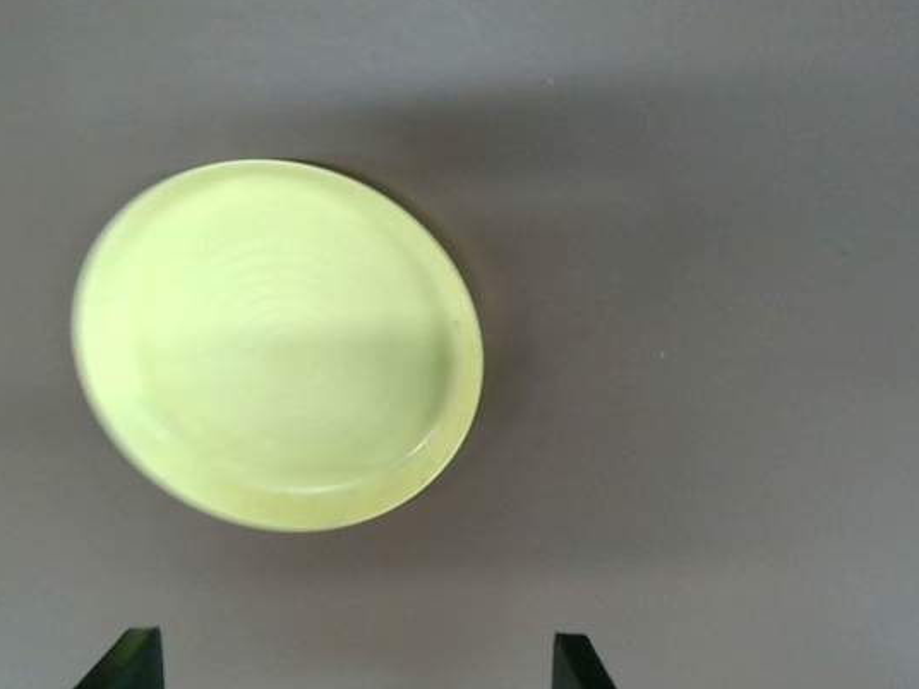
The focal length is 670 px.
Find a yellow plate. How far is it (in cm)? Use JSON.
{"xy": [275, 326], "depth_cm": 31.3}
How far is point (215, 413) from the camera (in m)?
0.337
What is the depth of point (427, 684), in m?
0.427
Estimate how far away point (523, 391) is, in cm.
32.7
